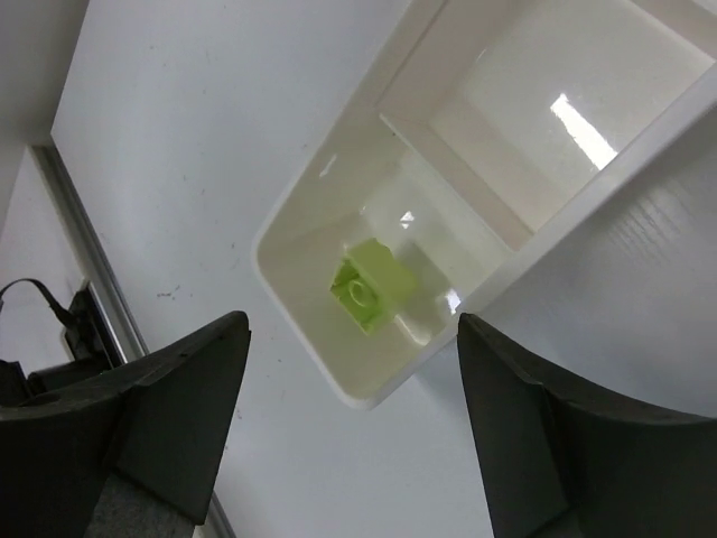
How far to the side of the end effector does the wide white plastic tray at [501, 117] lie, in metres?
Right: 0.06m.

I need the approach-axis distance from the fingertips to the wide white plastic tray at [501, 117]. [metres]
0.09m.

